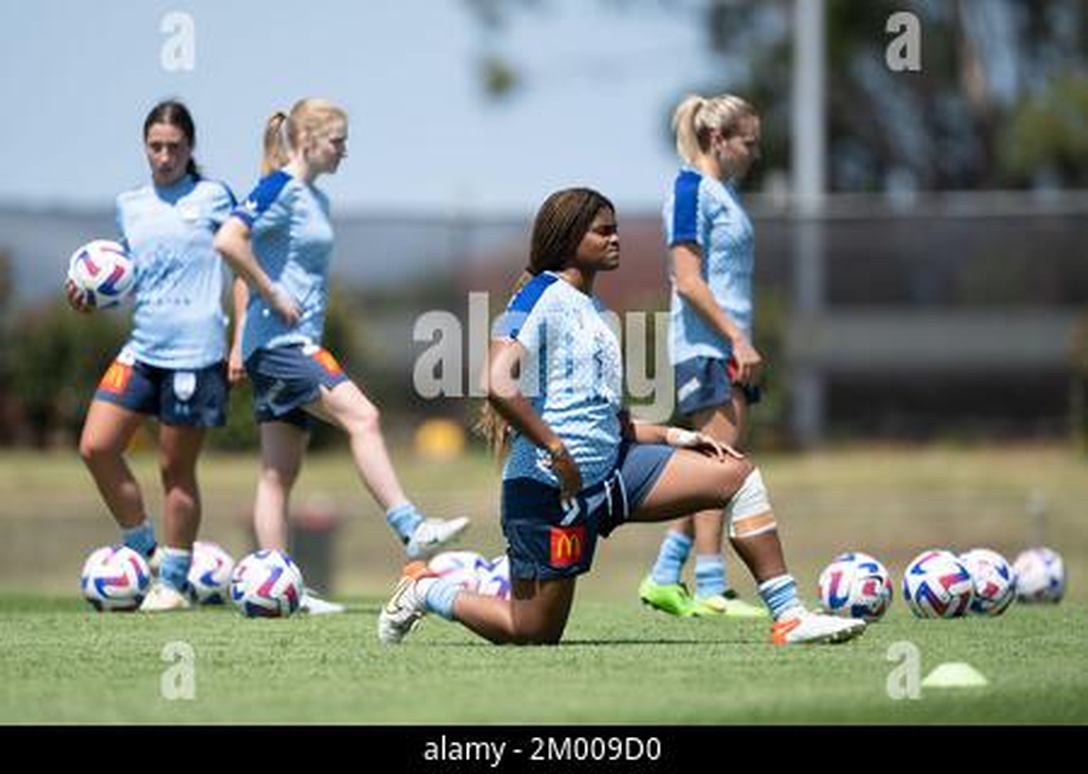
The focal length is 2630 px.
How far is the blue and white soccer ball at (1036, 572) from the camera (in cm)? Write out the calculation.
Endpoints: (1043, 546), (1043, 604)
Real size ≈ 30.0 cm
Apparent size = 604 - 546 = 58 px
Distance from the camera = focal length * real size / apparent size = 2630 * 30.0 / 58 = 1360.3 cm
